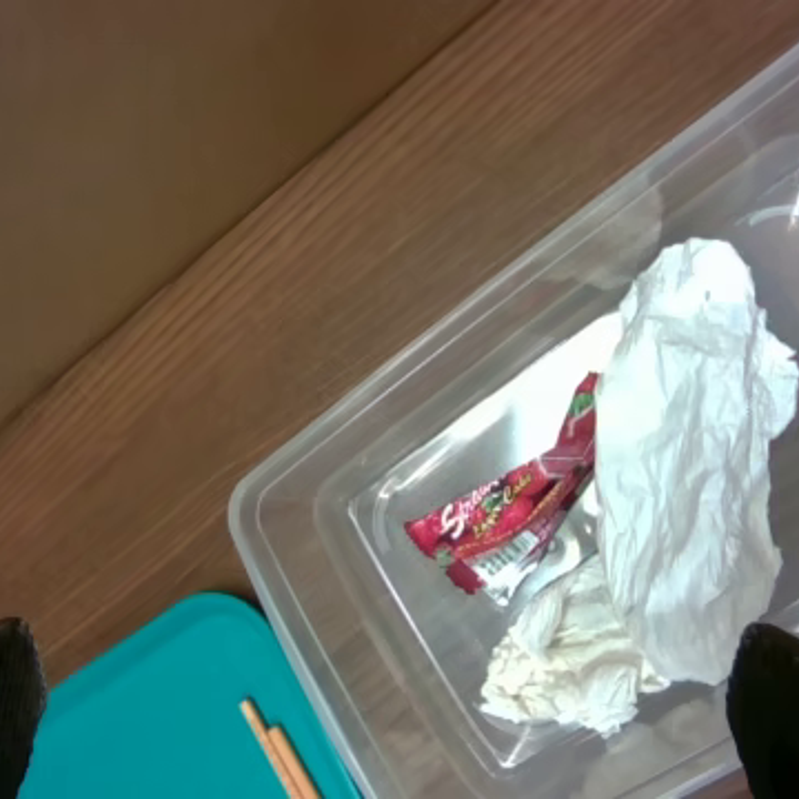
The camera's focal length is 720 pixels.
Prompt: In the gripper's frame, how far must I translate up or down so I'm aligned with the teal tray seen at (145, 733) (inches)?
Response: For the arm to point straight at the teal tray seen at (145, 733), its up/down shift in the end effector's frame is 11.8 inches down.

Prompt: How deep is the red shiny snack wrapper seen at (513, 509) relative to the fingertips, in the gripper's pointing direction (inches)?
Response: Around 8.1 inches to go.

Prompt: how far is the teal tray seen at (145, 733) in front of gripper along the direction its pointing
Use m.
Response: 0.241 metres from the fingertips.

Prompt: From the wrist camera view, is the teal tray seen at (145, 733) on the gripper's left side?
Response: Yes.

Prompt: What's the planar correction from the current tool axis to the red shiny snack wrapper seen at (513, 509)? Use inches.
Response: It's 2.3 inches right and 4.4 inches down in the gripper's frame.

